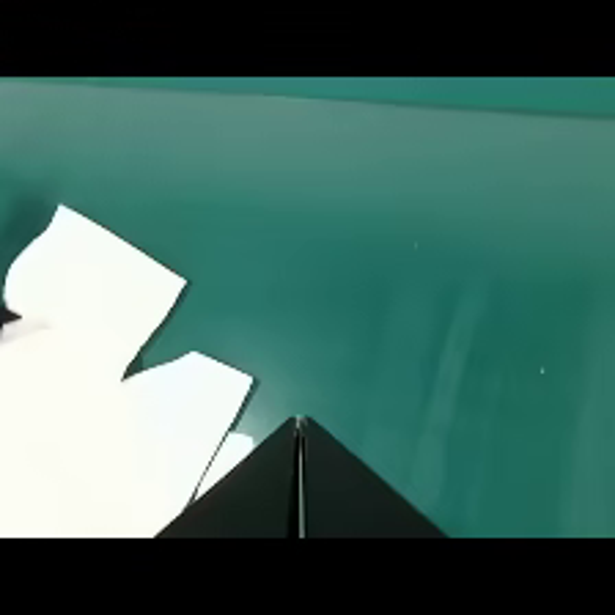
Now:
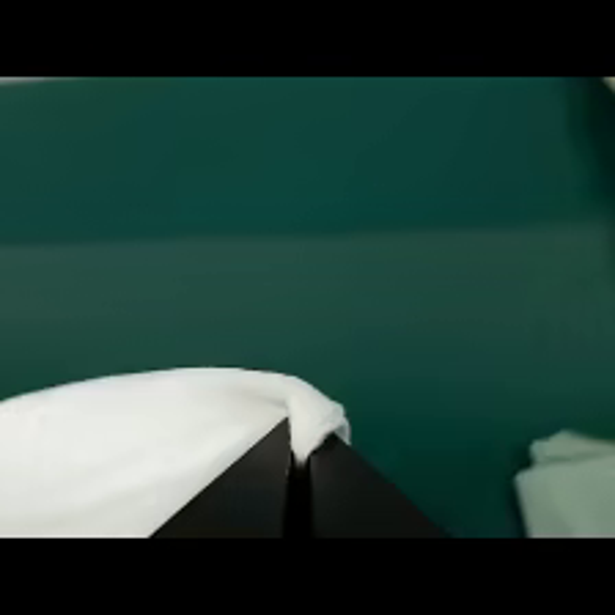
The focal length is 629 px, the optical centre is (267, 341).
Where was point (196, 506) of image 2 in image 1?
on the gripper
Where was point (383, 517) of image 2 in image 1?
on the gripper
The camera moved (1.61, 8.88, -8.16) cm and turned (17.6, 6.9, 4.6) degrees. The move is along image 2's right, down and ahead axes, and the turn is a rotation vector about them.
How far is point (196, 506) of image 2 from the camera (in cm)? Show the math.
In image 1: it moves with the camera, so can't triangulate
Depth ≈ 11.3 cm
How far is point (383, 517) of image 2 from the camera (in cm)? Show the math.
In image 1: it moves with the camera, so can't triangulate
Depth ≈ 11.5 cm
